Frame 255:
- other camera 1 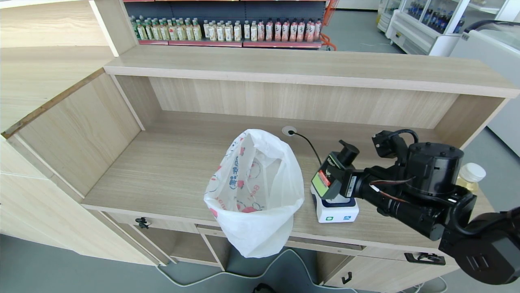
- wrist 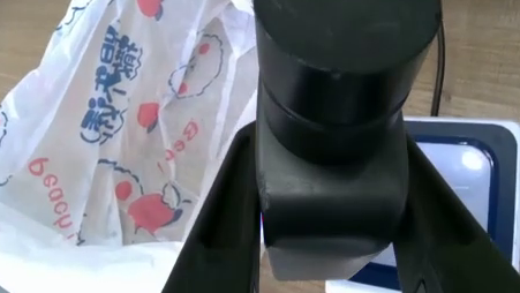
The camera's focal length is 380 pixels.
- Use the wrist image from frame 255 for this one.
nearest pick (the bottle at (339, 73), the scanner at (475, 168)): The bottle
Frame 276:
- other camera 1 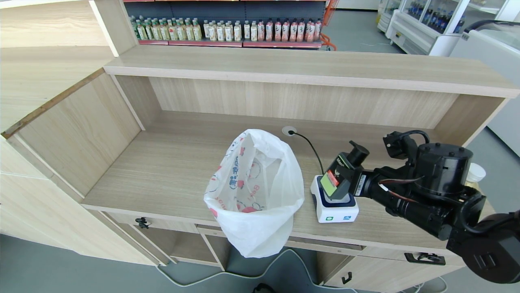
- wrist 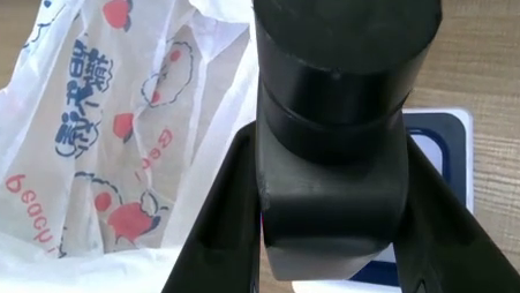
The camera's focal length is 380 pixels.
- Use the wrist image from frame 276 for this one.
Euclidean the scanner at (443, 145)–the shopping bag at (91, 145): 30.0 cm
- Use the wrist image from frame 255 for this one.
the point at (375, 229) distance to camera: 8.3 cm
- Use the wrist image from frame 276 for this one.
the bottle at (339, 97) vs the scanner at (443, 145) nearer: The bottle
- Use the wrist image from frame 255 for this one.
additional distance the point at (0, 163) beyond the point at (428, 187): 20.6 cm
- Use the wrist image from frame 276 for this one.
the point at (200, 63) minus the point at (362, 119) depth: 30.0 cm
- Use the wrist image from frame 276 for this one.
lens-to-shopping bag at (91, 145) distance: 35.5 cm
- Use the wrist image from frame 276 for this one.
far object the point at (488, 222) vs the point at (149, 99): The point at (149, 99)
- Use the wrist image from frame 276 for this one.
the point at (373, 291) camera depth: 18.2 cm
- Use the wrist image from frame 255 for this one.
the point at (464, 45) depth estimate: 27.4 cm
